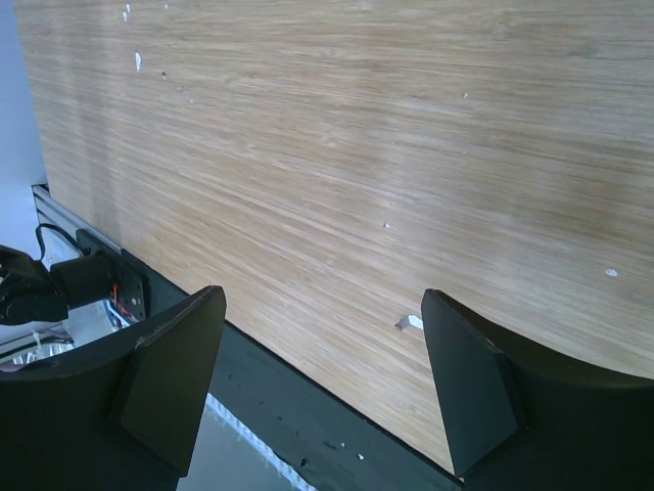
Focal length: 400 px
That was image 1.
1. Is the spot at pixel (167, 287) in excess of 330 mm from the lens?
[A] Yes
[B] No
A
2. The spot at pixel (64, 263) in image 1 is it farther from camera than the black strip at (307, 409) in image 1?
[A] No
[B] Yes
B
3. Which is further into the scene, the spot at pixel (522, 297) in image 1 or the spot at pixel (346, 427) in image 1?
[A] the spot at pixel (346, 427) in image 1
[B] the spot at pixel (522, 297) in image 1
A
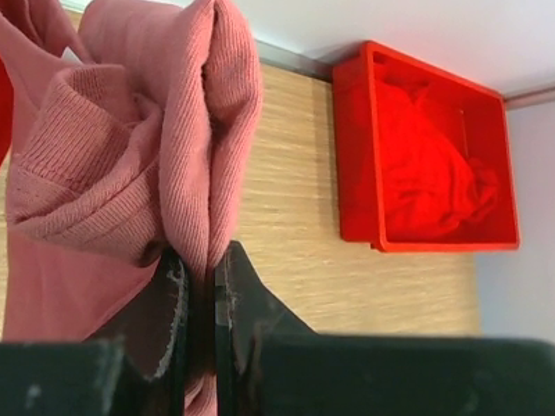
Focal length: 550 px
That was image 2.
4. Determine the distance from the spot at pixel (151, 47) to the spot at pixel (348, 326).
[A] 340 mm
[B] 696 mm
B
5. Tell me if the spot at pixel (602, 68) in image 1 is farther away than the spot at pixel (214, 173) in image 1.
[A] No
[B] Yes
A
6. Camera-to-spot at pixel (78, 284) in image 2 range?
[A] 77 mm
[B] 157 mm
B
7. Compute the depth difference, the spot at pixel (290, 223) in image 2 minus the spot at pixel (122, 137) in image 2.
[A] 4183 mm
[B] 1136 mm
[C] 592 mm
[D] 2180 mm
C
